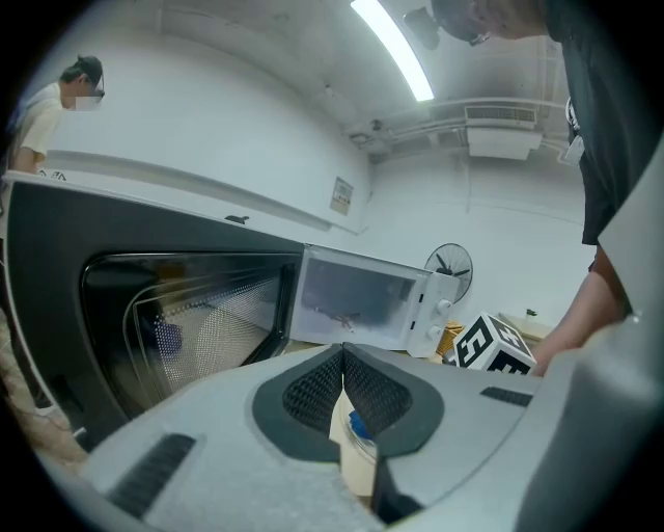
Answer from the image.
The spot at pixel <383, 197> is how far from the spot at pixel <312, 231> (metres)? roughly 1.47 meters
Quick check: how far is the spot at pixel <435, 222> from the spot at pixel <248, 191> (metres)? roughly 2.52 meters
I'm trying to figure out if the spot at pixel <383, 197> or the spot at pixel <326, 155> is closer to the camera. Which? the spot at pixel <326, 155>
